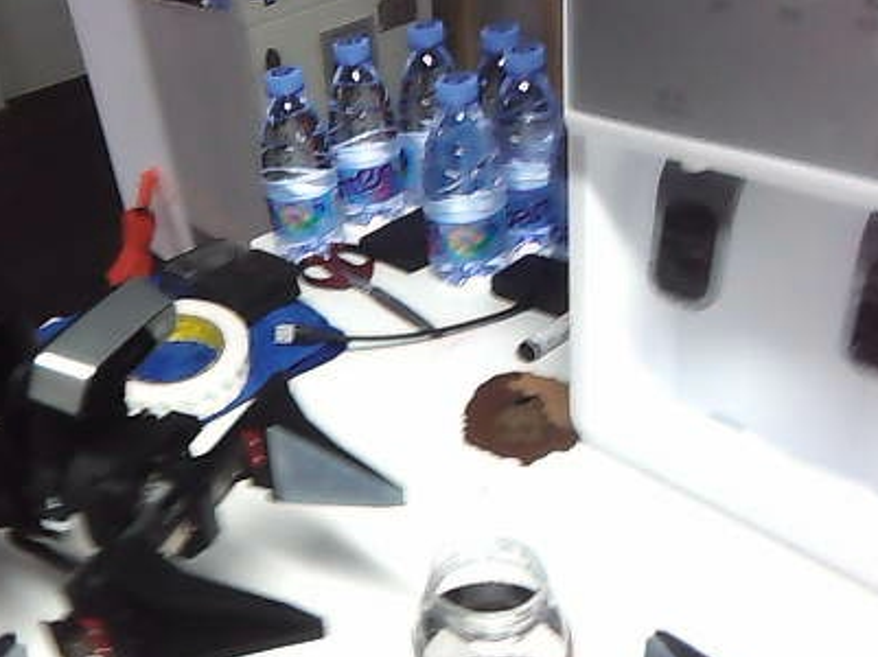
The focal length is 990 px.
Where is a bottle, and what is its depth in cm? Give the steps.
Position in the image: (465, 189)
Opposite edges: (457, 73), (468, 276)
Apparent size = √((468 − 457)² + (276 − 73)²) = 203 px
Physical size ≈ 16.2 cm
Depth = focal length × physical size / apparent size = 990 × 16.2 / 203 = 79.0 cm
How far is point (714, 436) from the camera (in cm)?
60.8
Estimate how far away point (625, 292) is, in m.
0.59
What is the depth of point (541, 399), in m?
0.70
